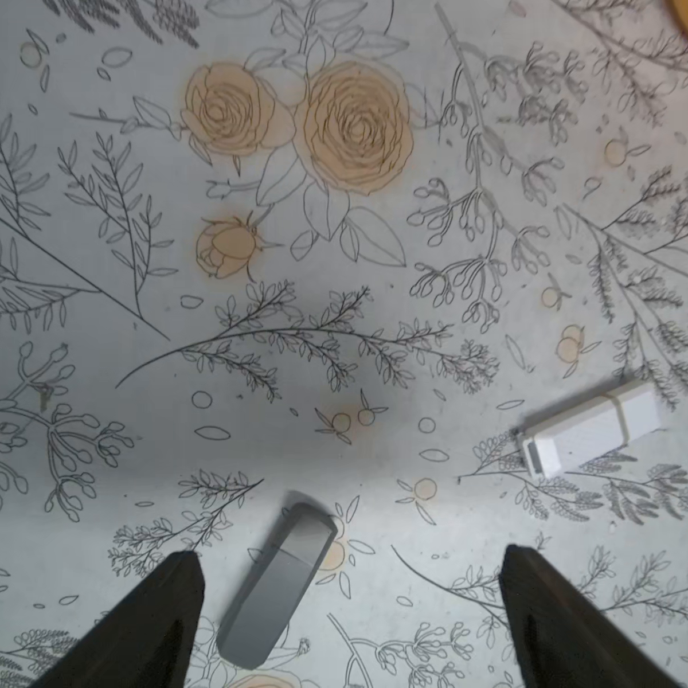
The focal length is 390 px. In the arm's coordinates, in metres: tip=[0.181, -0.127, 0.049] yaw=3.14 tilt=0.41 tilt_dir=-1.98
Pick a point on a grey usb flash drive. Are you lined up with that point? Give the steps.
Grey usb flash drive: at (278, 579)
Where the gripper would land: (321, 483)
Offset right in the image: about -0.015 m
Offset up in the image: about -0.028 m
Image right, in the arm's axes = (cos(yaw), sin(yaw)) = (cos(3.14), sin(3.14)) = (-1.000, 0.002)
Image up, in the arm's axes = (-sin(yaw), cos(yaw)) = (-0.002, -1.000)
Move = offset right * image right + offset up * image up = -0.015 * (-1.000, 0.002) + (-0.028) * (-0.002, -1.000) = (0.015, 0.028) m
Goal = tip + move = (0.181, -0.127) + (0.015, 0.028) = (0.196, -0.099) m
Length of the move = sqrt(0.015^2 + 0.028^2) = 0.032 m
Lined up (within 0.02 m)? 0.032 >= 0.02, so no
